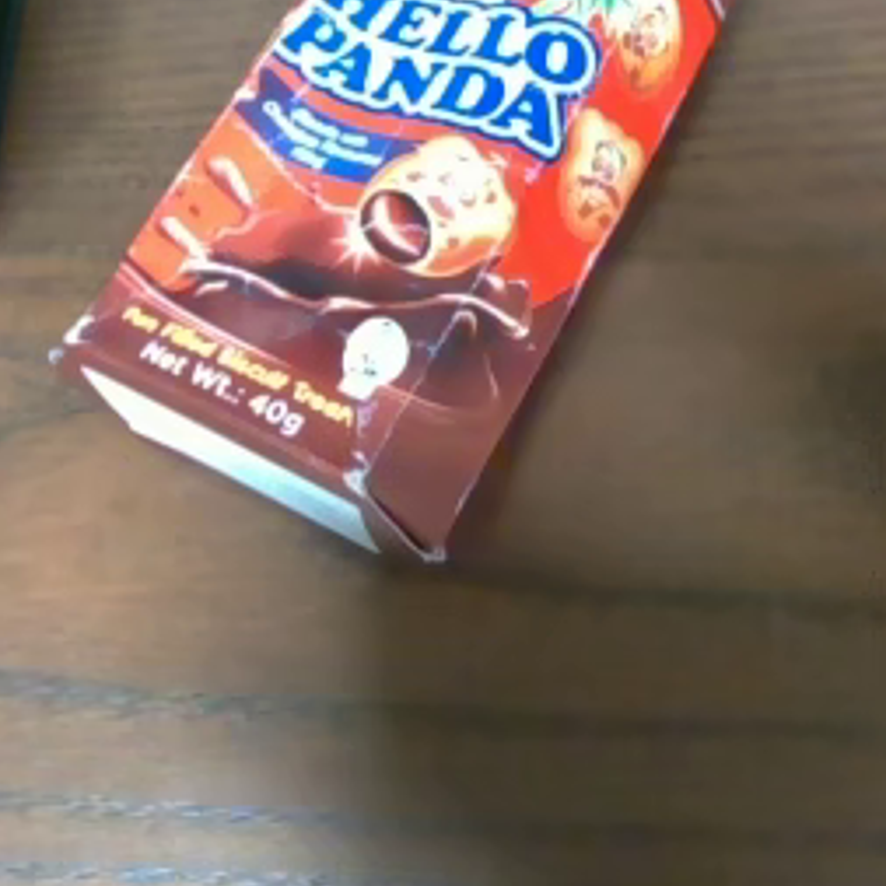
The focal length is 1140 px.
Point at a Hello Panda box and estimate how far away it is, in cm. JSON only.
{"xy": [316, 330], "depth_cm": 17.8}
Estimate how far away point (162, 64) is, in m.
0.252
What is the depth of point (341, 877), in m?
0.187
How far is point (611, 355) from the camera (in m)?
0.218
